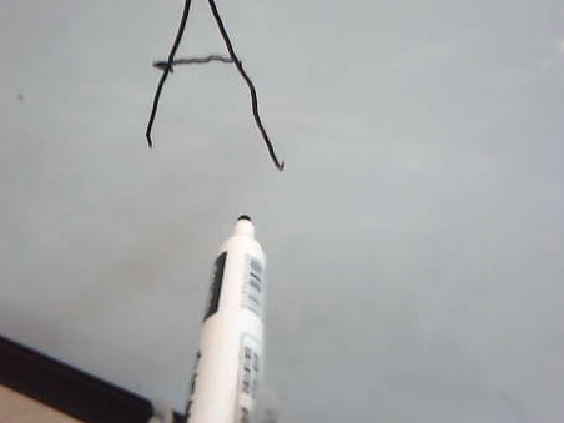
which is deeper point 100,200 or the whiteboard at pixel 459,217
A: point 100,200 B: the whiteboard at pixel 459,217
A
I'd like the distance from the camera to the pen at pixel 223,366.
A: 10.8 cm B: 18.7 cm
A
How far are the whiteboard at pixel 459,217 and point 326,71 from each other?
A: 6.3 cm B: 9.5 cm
B
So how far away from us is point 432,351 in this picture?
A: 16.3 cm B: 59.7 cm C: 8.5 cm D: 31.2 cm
D
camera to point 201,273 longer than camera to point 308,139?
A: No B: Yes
B
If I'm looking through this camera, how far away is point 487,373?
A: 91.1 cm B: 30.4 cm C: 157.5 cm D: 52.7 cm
B
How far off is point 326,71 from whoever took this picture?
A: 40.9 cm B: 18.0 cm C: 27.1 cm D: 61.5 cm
C
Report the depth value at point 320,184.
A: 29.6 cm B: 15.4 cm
A
